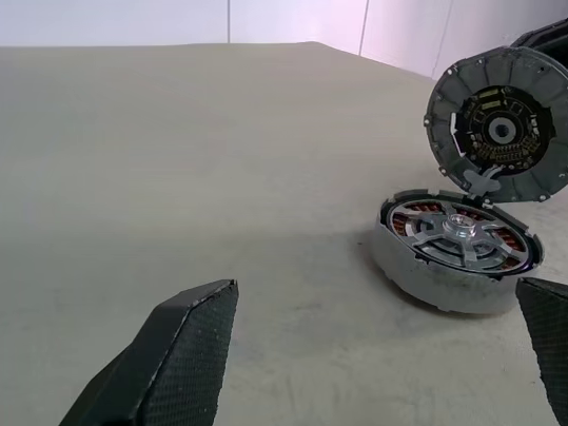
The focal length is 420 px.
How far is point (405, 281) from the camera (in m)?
0.213
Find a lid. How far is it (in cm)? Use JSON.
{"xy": [507, 120], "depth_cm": 21.7}
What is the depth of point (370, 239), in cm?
26.1
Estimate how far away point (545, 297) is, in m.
0.091
